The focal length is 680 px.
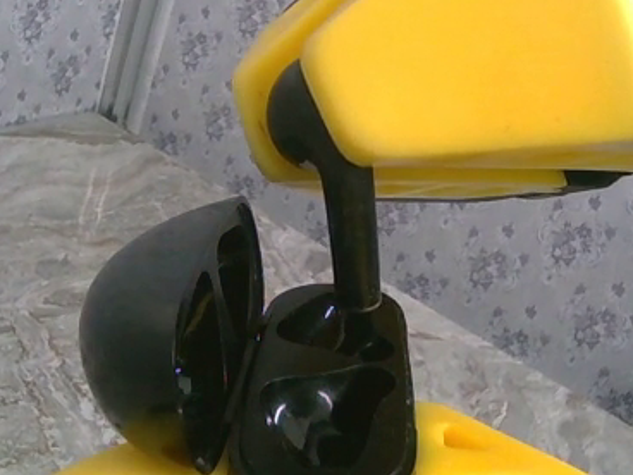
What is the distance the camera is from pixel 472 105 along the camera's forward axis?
0.072 m

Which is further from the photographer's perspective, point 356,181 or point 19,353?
point 19,353

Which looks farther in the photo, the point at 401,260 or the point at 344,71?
the point at 401,260

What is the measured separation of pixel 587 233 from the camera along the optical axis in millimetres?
649

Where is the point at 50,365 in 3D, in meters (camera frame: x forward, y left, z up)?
(0.420, 0.165, -0.079)

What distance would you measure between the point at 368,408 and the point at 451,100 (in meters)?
0.038

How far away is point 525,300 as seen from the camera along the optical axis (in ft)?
2.277

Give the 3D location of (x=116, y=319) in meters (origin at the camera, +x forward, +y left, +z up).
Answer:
(0.069, 0.020, -0.008)

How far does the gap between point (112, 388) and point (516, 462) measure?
0.141ft

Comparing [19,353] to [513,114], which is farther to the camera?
[19,353]

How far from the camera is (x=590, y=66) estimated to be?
2.77 inches

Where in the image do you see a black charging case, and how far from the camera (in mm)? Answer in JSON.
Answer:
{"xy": [325, 444], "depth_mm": 80}

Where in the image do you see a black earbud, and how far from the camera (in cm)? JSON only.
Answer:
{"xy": [351, 222], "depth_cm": 8.2}

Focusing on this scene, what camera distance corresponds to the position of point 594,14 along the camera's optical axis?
0.227 ft

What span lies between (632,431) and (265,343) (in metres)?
0.602

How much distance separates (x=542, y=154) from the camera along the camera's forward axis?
77mm

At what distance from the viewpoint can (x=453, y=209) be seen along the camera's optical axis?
700 mm

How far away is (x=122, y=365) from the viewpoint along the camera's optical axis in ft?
0.217

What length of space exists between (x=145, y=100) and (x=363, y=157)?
2.629 feet
